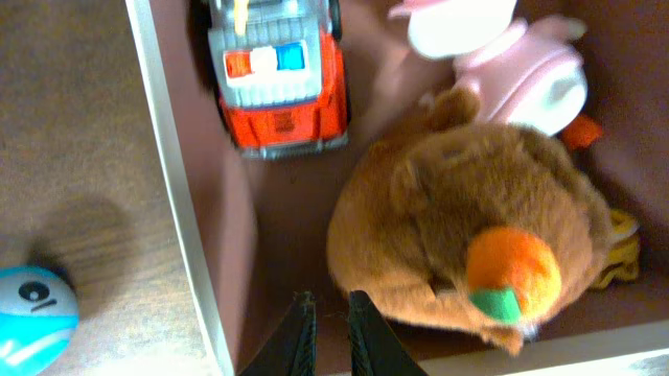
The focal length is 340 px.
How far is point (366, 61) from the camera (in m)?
0.188
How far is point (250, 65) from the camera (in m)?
0.122
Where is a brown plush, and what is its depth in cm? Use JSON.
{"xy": [450, 182], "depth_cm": 10.9}
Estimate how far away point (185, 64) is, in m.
0.124
